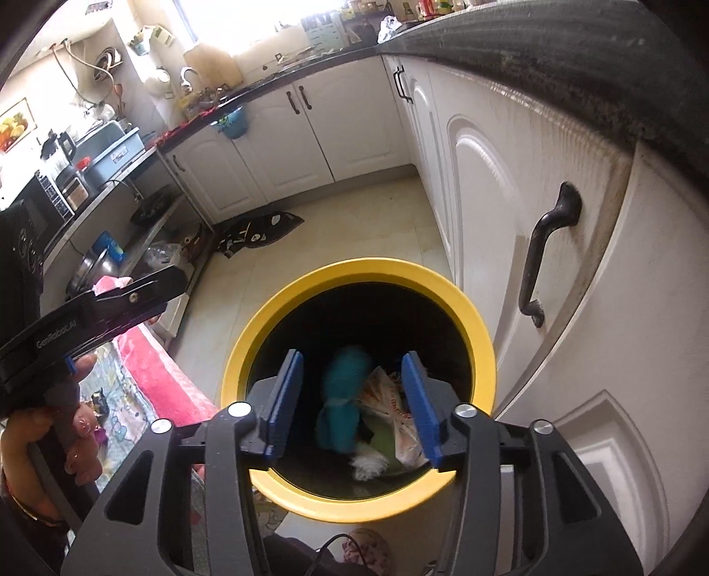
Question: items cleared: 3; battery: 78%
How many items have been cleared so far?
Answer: So far, 3 items have been cleared.

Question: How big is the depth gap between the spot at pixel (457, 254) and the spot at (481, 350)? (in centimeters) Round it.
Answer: 38 cm behind.

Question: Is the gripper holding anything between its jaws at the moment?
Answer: No, its jaws are open and nothing is gripped between them.

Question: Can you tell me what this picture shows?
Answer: A gripper with open jaws is held over a round, yellow-rimmed container with some discarded-looking items inside, in a kitchen with white cabinets and dark countertops.

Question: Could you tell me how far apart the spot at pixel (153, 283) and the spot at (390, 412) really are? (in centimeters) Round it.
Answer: That's roughly 34 cm.

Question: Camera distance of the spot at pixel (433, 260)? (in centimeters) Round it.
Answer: 96 cm or so.

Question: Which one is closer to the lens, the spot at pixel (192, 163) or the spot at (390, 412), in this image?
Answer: That would be the spot at (390, 412).

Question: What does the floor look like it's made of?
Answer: Pale, smooth tiles

